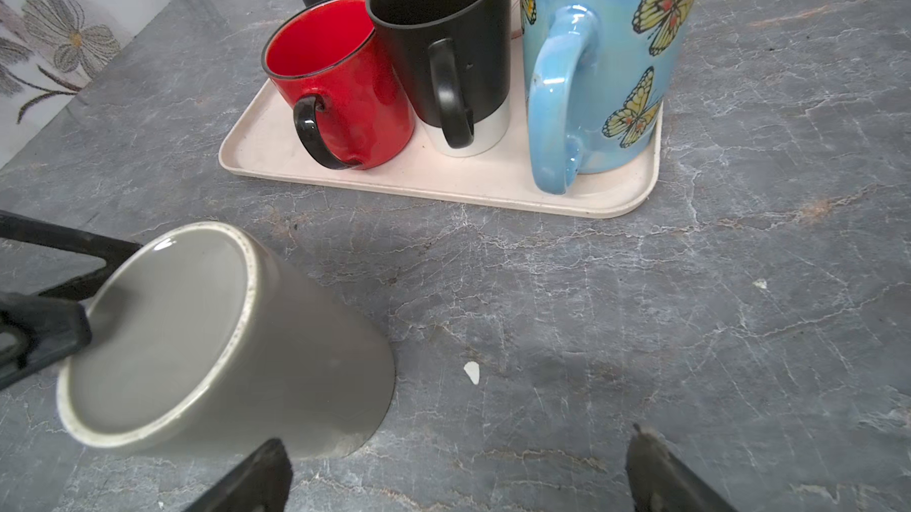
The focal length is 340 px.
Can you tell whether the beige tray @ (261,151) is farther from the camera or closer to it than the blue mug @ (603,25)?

Farther.

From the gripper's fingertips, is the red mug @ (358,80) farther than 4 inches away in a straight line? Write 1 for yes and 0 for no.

1

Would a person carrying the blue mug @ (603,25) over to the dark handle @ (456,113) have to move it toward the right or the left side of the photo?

Left.

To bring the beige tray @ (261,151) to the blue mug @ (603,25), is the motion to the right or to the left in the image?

Right.

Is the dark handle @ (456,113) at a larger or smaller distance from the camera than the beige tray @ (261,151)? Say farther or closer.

Closer.

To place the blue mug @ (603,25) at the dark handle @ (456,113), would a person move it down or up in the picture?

Down.

